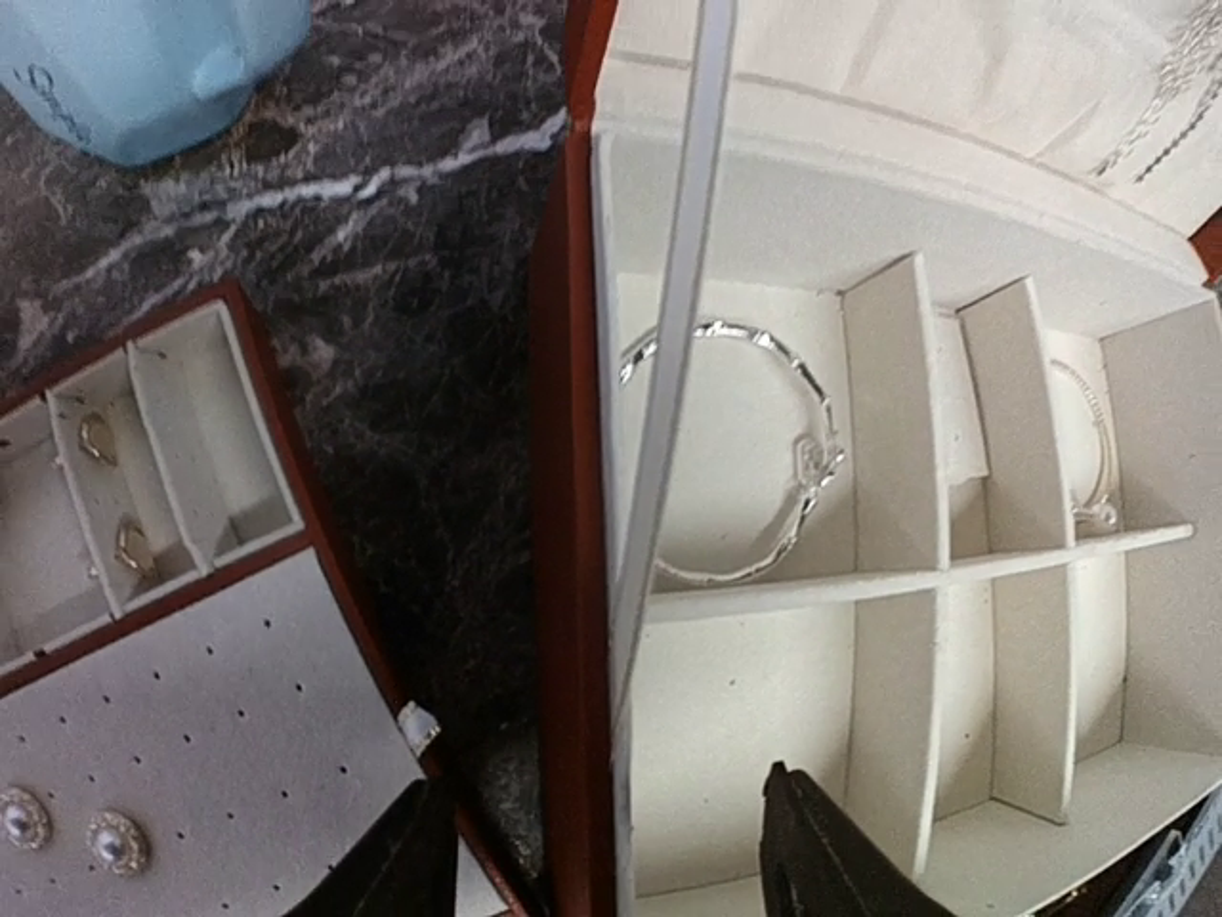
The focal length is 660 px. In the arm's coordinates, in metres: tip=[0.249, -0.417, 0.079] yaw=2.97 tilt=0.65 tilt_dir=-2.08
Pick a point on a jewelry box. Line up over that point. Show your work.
Jewelry box: at (214, 730)
Going straight down, the gripper lands at: (610, 808)
Error right in the image ≈ -0.074 m
Error up in the image ≈ 0.003 m
Image right, in the arm's axes = (cos(yaw), sin(yaw)) = (cos(2.97), sin(2.97)) = (-0.985, 0.171)
Image up, in the arm's axes = (-sin(yaw), cos(yaw)) = (-0.171, -0.985)
Move = error right × image right + error up × image up = -0.074 × (-0.985, 0.171) + 0.003 × (-0.171, -0.985) = (0.072, -0.016) m
Goal = tip + move = (0.249, -0.417) + (0.072, -0.016) = (0.321, -0.433) m
Length of the move = √(0.072² + (-0.016)²) = 0.074 m
Lined up to begin with (within 0.02 m)? 0.074 ≥ 0.02, so no
